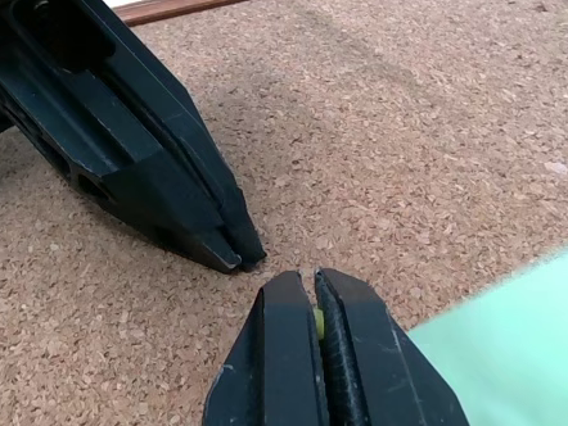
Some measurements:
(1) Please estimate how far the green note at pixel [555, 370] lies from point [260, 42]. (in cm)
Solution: Around 15.3 cm.
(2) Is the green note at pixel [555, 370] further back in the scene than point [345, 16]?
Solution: No.
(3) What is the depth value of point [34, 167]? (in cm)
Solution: Around 14.8 cm.
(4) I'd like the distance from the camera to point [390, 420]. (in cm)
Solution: Around 6.0 cm.
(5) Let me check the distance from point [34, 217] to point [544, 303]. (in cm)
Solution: Around 12.8 cm.
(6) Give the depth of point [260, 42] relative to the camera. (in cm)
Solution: Around 19.8 cm.
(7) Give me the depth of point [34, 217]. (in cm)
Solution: Around 13.2 cm.
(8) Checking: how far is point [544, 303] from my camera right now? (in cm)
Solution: Around 10.9 cm.
